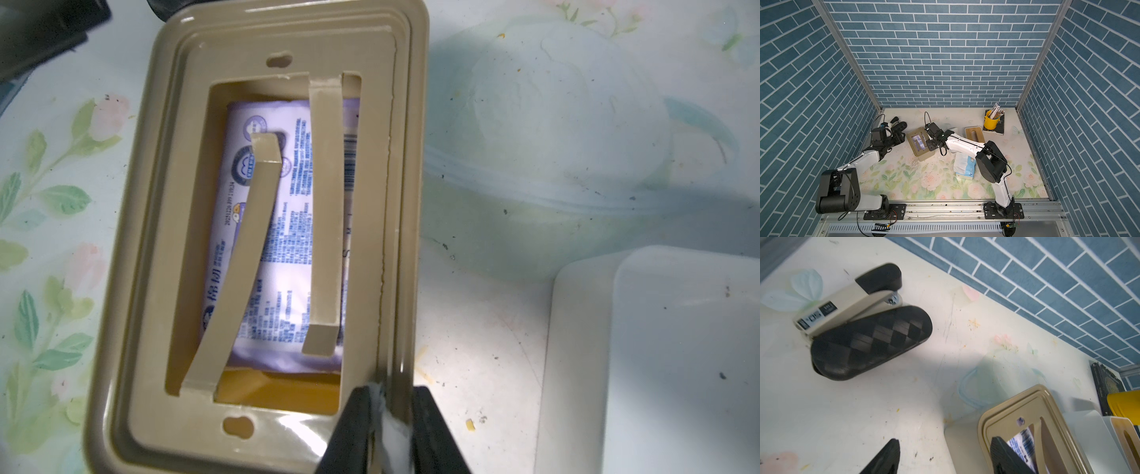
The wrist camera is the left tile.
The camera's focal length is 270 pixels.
Question: From the wrist camera's point of view, how high or low is the pack at (x=284, y=228) relative to the gripper's aim?
Answer: up 0.038m

Question: From the tips of the fingers, how far is it to the box at (x=135, y=246)?
Answer: 0.124m

Question: How far must I translate sideways so my jaws align with the pack at (x=284, y=228)?
Answer: left 0.047m

Question: Robot self-check: advance 0.1m in gripper direction; still short of the pack at (x=284, y=228)?
Answer: no

